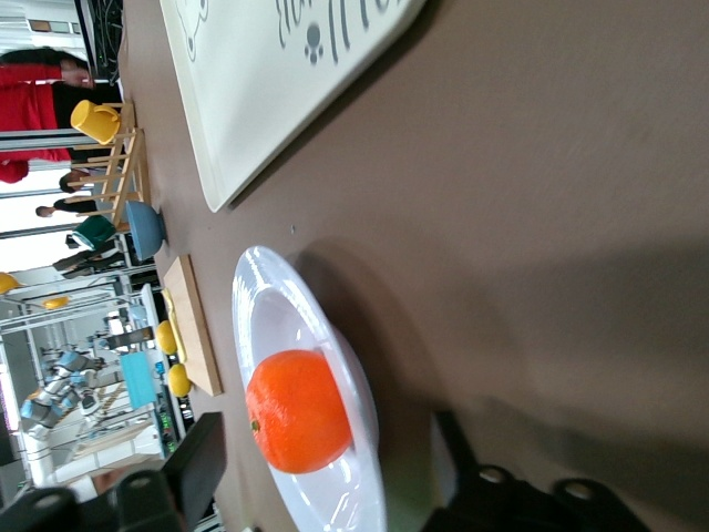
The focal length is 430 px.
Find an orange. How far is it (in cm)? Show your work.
Location: (297, 411)
Edge pixels: (277, 353), (316, 470)
Apparent size = sqrt((316 - 277)**2 + (470 - 353)**2) = 123 px
Physical size ~ 7.2 cm
Depth = focal length * physical size / apparent size = 430 * 7.2 / 123 = 25.2 cm
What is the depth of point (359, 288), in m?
0.241
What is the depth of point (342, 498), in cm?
27.2
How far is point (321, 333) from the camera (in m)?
0.209
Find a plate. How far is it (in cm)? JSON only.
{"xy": [267, 288], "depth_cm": 28.9}
